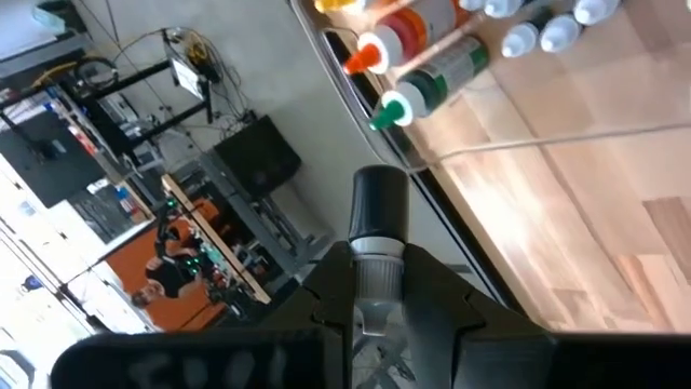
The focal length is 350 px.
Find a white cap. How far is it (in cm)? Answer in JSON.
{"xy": [519, 43], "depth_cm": 21.6}
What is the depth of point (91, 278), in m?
3.128
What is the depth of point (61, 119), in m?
2.495
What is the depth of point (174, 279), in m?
3.419
